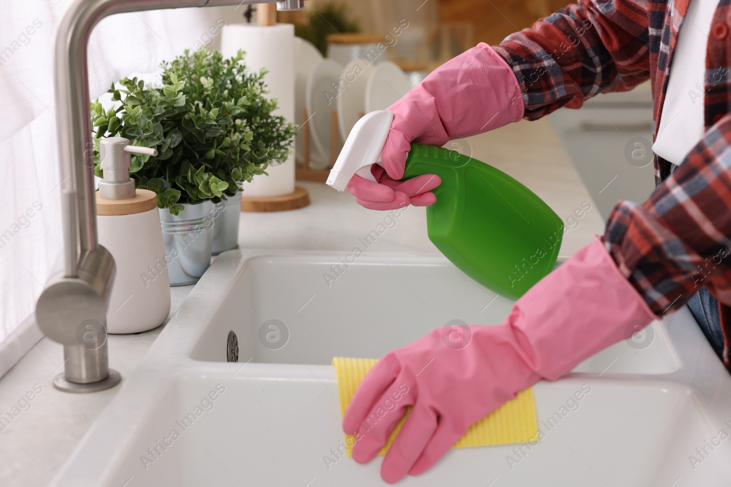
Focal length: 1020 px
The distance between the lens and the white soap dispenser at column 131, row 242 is 90.8cm.
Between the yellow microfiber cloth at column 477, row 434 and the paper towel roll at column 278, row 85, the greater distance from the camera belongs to the paper towel roll.
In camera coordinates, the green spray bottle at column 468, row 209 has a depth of 102.2cm.
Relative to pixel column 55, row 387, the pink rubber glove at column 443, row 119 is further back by 19.6cm.
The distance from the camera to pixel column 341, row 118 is 150.8cm.
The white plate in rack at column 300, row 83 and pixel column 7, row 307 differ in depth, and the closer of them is pixel column 7, row 307.
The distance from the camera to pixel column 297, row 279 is 108.6cm.
